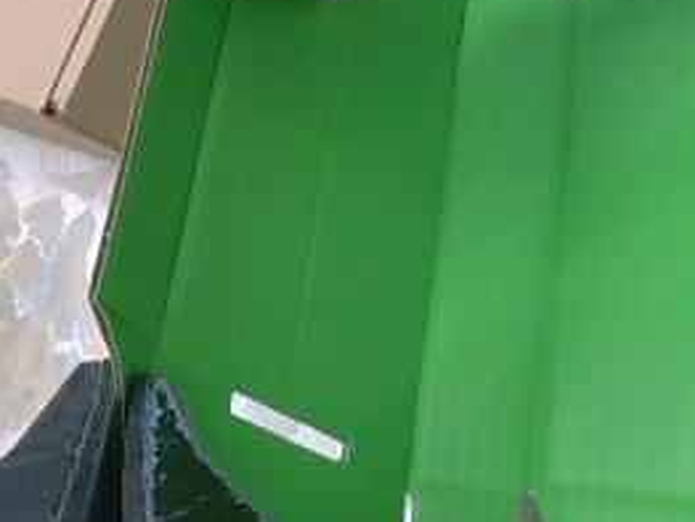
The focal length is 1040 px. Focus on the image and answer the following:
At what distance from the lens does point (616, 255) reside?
23.1 cm

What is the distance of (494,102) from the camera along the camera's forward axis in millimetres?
244

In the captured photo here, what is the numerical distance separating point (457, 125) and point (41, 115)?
0.328 feet

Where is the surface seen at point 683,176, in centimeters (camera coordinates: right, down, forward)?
(6.9, -1.8, 23.0)

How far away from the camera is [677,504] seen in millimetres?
215

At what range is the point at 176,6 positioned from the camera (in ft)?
0.52

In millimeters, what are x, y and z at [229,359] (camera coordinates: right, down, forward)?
(-19, 15, 163)

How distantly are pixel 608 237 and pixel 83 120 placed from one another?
0.12 m

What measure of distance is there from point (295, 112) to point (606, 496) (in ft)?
0.33

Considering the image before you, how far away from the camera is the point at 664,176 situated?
231 mm

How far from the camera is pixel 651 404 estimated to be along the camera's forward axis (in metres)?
0.22

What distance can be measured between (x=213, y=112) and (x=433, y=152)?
0.08 meters

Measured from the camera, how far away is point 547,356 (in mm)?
230

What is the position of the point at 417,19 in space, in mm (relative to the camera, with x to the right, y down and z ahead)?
(15, -53, 229)

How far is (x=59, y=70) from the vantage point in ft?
0.80

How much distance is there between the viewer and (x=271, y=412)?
0.17 metres

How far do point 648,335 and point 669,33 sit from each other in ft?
0.22

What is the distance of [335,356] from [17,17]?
131mm
